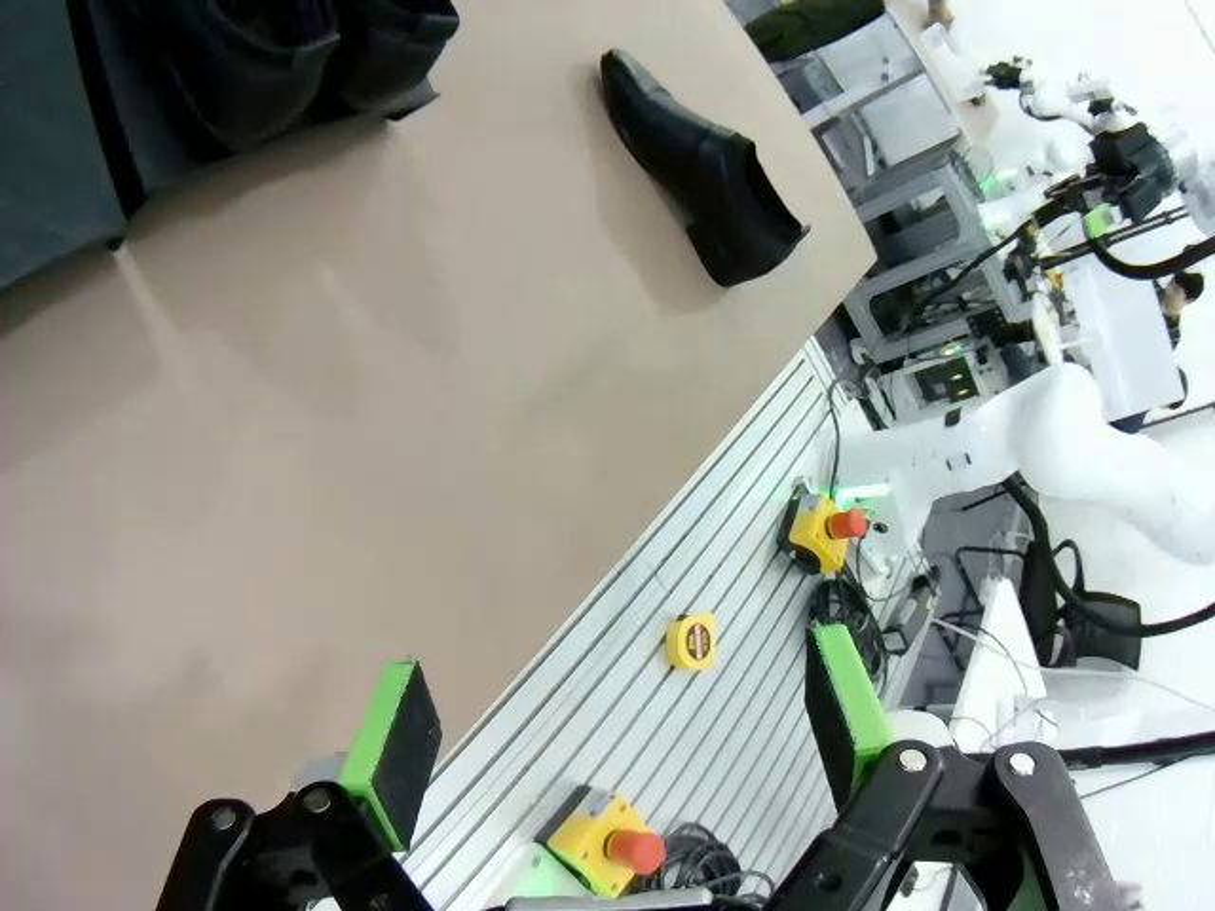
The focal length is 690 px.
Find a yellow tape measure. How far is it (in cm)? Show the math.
Position in the image: (693, 640)
Edge pixels: (691, 615), (691, 670)
Size in the image = 670 - 615 = 55 px
Physical size ≈ 5.8 cm
Depth = focal length * physical size / size in the image = 690 * 5.8 / 55 = 72.8 cm
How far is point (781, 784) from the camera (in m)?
0.794
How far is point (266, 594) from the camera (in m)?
0.341
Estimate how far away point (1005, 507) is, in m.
3.590
